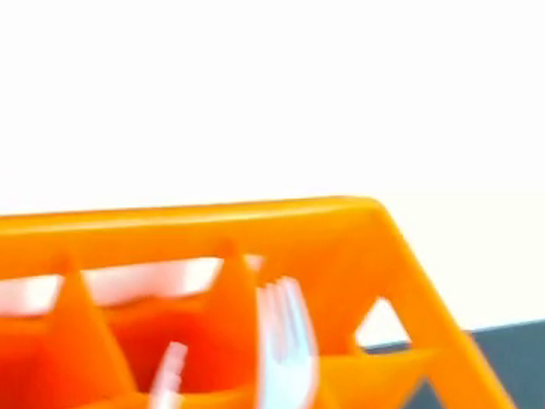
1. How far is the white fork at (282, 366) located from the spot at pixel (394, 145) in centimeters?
Approx. 12.4 cm
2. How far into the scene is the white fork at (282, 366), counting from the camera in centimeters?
Approx. 33.2 cm
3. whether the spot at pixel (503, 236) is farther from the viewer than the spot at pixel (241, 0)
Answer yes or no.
Yes
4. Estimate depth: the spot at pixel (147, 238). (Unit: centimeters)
Approx. 35.2 cm
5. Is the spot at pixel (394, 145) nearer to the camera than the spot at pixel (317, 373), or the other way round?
The spot at pixel (317, 373)
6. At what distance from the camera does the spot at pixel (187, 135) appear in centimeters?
Approx. 34.8 cm
